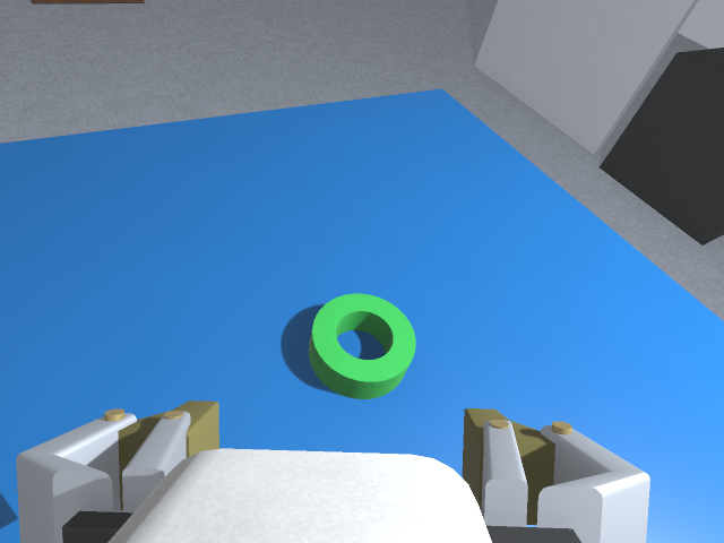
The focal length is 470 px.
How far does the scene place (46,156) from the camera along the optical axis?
0.328 meters

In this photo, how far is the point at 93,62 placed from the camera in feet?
6.111

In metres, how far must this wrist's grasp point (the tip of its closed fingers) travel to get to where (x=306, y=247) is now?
0.197

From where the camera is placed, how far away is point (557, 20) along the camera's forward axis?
2.108 metres

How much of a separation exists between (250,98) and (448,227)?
69.48 inches

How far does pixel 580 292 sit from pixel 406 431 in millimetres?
181

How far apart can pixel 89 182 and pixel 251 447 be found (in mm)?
220

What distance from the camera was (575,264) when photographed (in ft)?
1.183

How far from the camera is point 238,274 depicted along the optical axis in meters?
0.290

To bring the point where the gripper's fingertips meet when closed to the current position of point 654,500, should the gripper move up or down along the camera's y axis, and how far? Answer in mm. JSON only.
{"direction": "down", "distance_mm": 71}

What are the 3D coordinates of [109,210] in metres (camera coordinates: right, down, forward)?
(-0.166, -0.040, 0.305)

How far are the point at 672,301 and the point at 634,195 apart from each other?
1.899 metres

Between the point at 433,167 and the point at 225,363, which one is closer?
the point at 225,363

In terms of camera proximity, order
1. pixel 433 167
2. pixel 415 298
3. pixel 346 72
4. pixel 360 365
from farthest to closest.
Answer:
pixel 346 72 > pixel 433 167 > pixel 415 298 > pixel 360 365

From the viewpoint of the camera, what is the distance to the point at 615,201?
1914mm

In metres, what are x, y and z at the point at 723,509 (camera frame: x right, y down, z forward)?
(0.191, 0.126, 0.247)

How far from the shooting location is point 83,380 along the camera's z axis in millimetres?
228

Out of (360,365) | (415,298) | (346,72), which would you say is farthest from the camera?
(346,72)

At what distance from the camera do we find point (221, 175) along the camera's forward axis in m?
0.350

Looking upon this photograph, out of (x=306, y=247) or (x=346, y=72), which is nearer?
(x=306, y=247)

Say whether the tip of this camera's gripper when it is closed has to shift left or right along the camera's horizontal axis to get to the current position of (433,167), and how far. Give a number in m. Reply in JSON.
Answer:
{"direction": "right", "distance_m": 0.070}

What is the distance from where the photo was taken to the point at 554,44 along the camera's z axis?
84.58 inches

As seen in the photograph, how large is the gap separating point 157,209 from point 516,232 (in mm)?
268

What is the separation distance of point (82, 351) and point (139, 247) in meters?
0.077

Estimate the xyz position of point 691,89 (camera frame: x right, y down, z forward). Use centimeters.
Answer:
(120.3, -66.2, 170.0)

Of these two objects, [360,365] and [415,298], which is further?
[415,298]

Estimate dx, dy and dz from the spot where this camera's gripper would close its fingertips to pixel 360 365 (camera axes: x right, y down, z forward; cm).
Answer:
(0.5, 0.1, 10.7)
